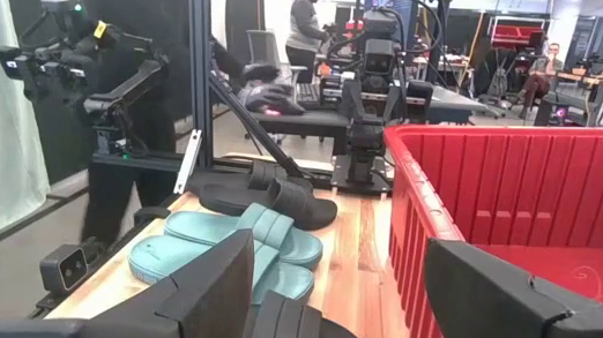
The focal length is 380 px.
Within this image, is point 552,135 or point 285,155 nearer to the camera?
point 552,135

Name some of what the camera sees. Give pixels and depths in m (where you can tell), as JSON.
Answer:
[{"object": "person", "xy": [306, 27]}, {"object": "red crate", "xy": [543, 188], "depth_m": 0.595}]

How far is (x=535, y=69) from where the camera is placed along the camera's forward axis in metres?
5.233

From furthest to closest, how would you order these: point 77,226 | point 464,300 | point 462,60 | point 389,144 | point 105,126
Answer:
point 462,60 → point 77,226 → point 105,126 → point 389,144 → point 464,300

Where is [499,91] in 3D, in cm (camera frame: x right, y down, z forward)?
(289.7, -113.1, 548.2)

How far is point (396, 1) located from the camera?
1112mm

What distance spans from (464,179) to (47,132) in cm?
280.6

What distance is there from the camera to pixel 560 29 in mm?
5076

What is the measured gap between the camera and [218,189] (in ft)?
2.252

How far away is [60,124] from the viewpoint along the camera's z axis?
2640 millimetres

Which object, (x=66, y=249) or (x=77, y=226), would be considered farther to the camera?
(x=77, y=226)

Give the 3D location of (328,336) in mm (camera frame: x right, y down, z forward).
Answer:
(30, 183, 404)

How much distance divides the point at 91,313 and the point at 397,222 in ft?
1.344

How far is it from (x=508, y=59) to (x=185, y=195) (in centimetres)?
577.7

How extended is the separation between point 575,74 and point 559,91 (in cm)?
28.4

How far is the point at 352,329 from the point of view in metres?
0.448

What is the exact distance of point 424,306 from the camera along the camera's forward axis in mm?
382

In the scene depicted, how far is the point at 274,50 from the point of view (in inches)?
154.02
